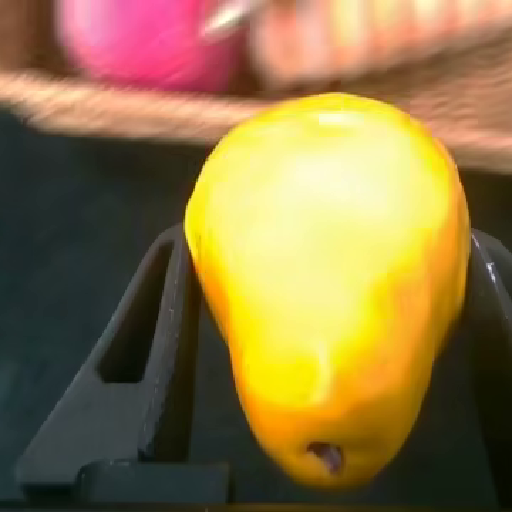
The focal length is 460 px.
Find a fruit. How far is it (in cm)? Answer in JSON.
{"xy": [329, 219], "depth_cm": 9.1}
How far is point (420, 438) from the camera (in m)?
0.251
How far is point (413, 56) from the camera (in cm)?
20.6
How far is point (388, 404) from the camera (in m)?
0.084
